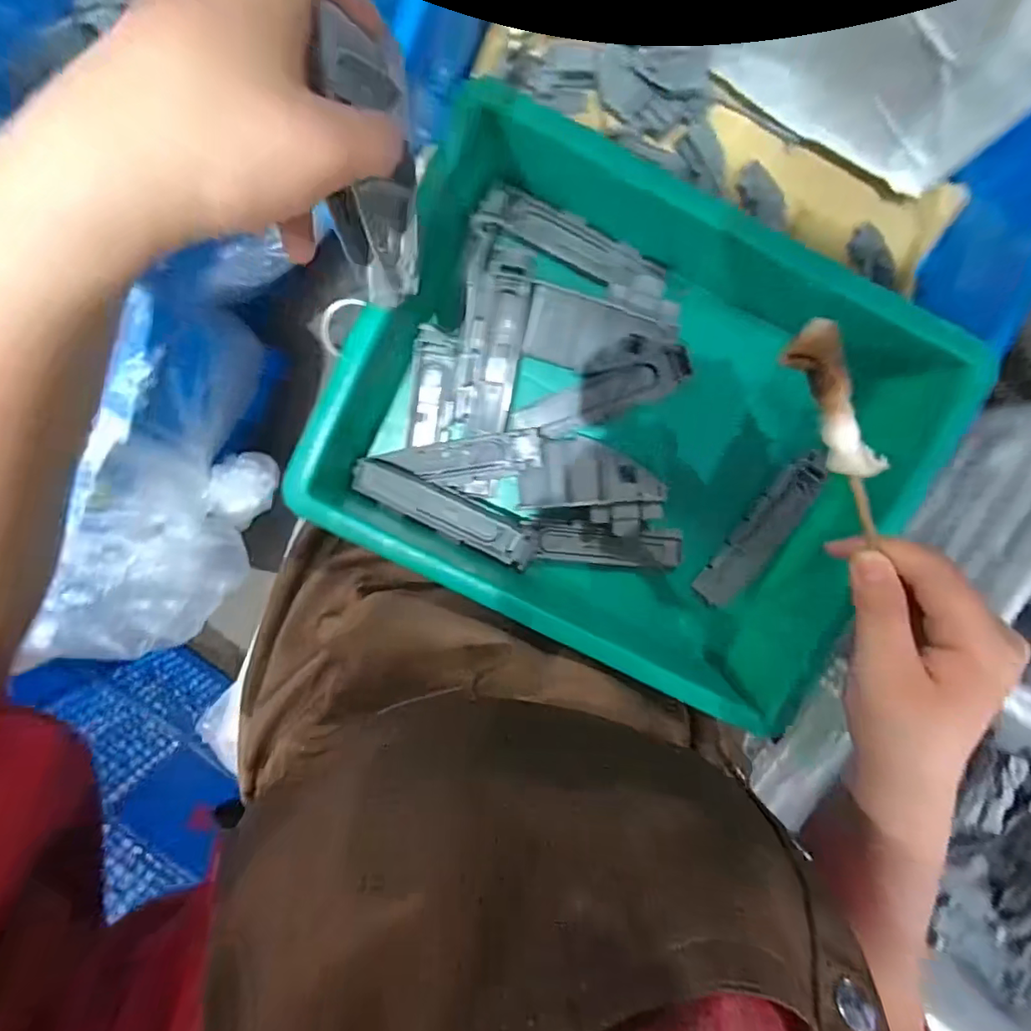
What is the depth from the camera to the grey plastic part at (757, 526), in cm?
38.1
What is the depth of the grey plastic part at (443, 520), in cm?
37.0
